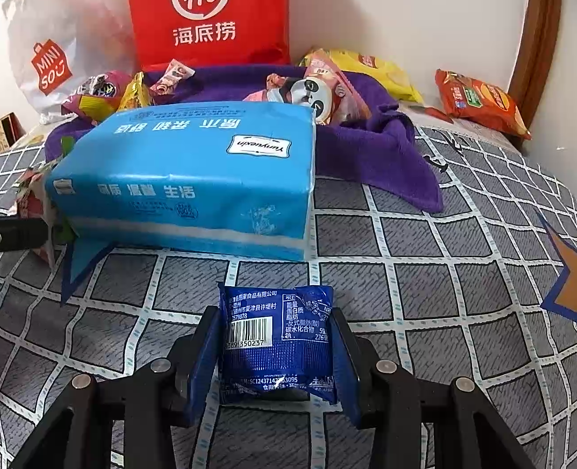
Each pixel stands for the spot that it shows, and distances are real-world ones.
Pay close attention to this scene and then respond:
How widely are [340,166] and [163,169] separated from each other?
126mm

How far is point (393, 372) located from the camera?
0.235ft

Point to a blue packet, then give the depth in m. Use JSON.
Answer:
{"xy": [277, 337], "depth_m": 0.097}

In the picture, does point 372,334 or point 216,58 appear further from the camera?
point 216,58

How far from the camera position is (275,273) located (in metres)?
0.140

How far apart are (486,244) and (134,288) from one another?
225mm

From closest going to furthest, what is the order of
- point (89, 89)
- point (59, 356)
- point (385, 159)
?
1. point (59, 356)
2. point (385, 159)
3. point (89, 89)

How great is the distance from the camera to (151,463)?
3.7cm

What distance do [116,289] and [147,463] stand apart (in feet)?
0.377

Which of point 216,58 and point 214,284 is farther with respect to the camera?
point 216,58

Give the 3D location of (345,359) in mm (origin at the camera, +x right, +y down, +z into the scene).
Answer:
(19, 41, 83)

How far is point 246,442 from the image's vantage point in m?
0.081

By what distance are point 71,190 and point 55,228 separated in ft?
0.130

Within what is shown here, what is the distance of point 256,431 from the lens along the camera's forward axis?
0.281 feet

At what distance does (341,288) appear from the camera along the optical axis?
13.6cm

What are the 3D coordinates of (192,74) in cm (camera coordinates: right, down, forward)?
(-13.2, -23.0, 32.6)

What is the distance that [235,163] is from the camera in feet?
0.366

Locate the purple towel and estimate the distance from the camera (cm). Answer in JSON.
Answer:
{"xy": [380, 155], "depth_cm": 17.9}

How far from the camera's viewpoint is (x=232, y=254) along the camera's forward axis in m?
0.146
